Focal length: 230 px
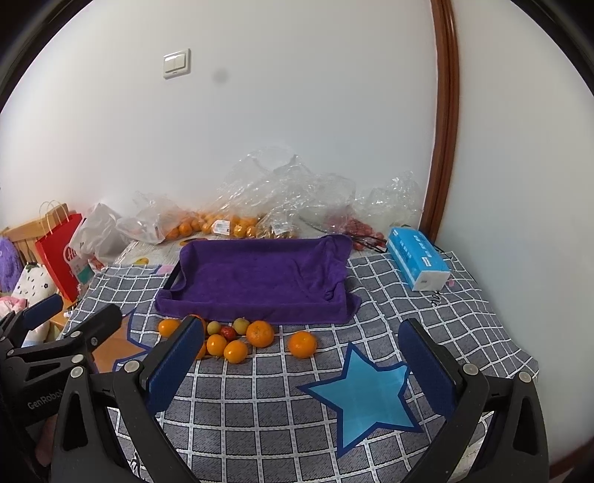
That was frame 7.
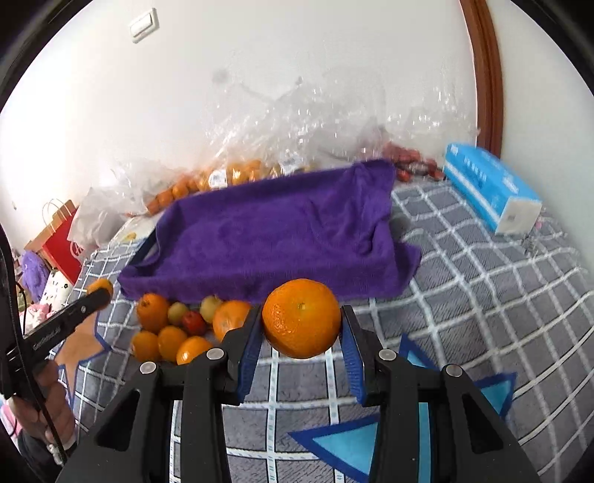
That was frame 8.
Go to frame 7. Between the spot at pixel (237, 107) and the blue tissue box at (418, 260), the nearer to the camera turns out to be the blue tissue box at (418, 260).
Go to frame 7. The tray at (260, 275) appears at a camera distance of 46.6 centimeters.
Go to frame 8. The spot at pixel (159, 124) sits 44.4 centimeters from the camera.
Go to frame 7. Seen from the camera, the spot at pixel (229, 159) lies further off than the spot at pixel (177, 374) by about 51.8 centimeters.
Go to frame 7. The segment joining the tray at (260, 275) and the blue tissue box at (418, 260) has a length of 32.3 centimeters.
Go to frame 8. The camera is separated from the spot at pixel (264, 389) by 14.7 centimeters.
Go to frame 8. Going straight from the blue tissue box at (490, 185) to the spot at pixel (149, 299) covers 41.1 centimeters.
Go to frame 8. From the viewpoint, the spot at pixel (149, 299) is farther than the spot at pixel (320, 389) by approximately 5.6 centimeters.
